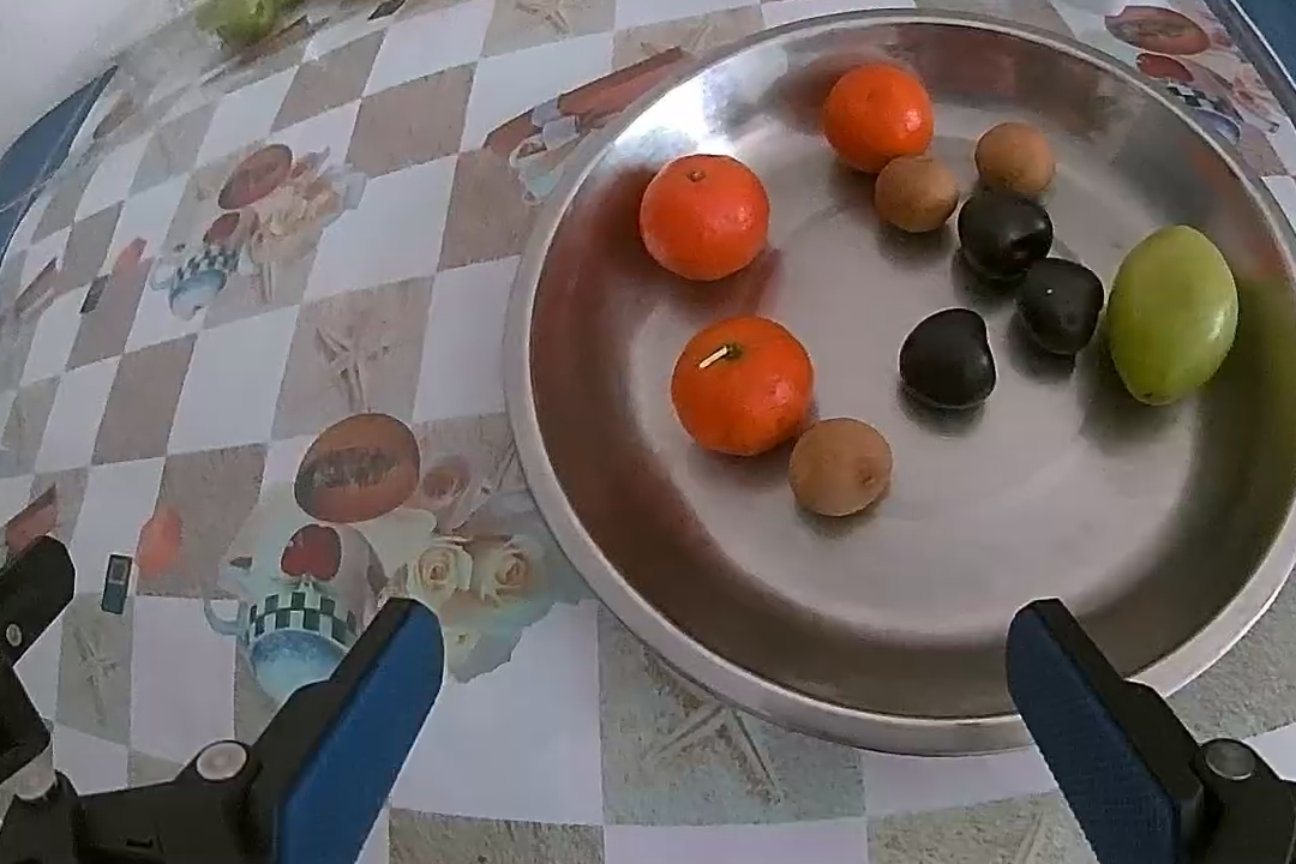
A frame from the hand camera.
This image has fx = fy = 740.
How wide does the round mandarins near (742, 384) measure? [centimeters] The round mandarins near (742, 384): about 3.7 centimeters.
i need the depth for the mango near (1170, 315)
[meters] The camera is 0.167 meters from the mango near (1170, 315).
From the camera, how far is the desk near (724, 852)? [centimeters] The camera is 16.0 centimeters from the desk near (724, 852).
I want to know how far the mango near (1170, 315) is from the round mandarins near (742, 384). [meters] approx 0.116 meters
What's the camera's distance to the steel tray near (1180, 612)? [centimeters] That's 14.6 centimeters.
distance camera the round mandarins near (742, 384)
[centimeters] It's roughly 18.4 centimeters from the lens.
